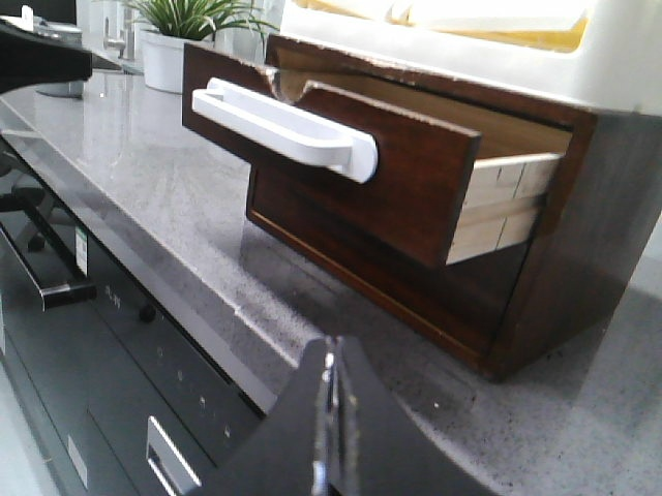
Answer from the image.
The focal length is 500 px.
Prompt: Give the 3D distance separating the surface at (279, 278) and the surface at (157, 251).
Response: 13.4 centimetres

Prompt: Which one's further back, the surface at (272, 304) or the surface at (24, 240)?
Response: the surface at (24, 240)

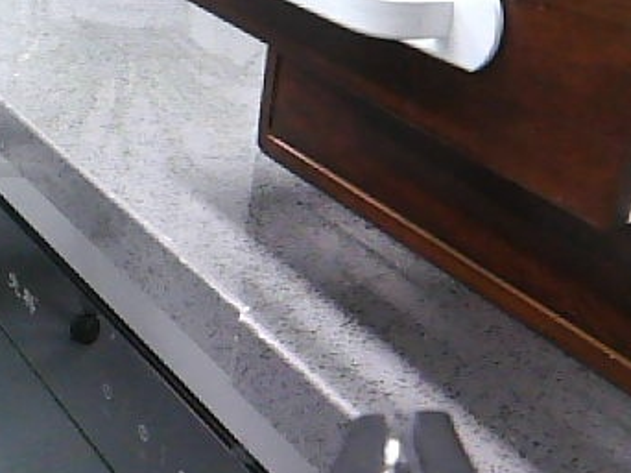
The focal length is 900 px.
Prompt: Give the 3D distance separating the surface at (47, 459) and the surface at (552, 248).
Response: 45.5 centimetres

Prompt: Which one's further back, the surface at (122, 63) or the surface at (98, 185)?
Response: the surface at (122, 63)

